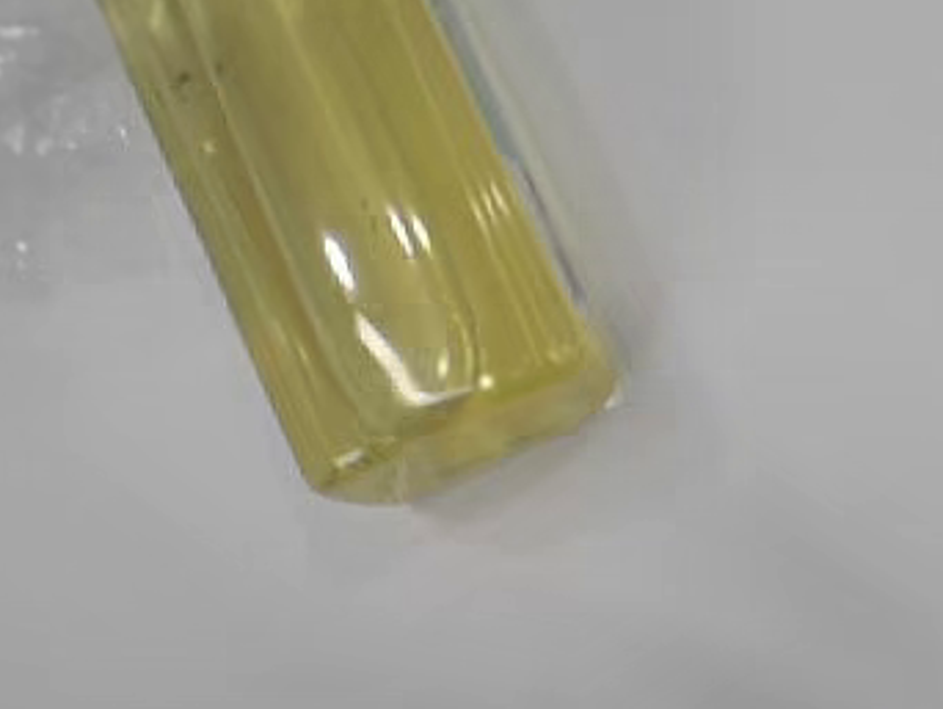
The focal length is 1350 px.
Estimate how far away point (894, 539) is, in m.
0.284
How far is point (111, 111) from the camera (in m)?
0.312
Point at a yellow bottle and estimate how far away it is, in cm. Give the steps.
Position in the image: (423, 340)
Opposite edges: (196, 223), (475, 99)
Apparent size = √((475 − 196)² + (223 − 99)²) = 305 px
True size ≈ 5.7 cm
Depth = focal length × true size / apparent size = 1350 × 5.7 / 305 = 25.2 cm
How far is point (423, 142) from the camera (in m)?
0.244
